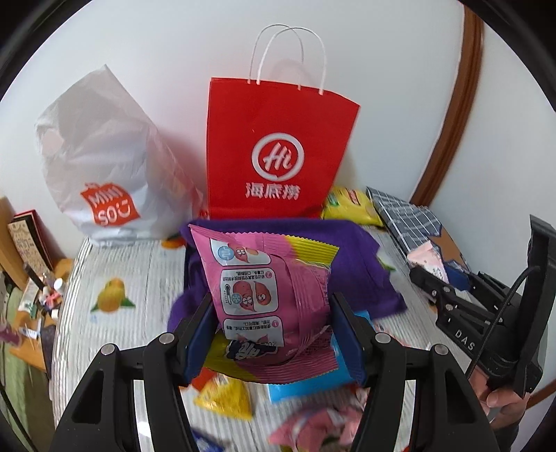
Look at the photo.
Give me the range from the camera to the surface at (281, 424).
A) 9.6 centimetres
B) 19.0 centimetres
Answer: B
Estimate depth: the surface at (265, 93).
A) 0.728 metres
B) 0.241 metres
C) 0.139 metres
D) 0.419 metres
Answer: B
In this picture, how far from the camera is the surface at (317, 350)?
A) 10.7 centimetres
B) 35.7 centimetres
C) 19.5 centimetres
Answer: A
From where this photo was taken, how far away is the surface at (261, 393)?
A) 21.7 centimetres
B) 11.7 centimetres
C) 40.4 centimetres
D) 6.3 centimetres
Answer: A
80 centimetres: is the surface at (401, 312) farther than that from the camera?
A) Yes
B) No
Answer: B
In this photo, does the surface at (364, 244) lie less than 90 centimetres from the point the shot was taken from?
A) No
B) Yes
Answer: B
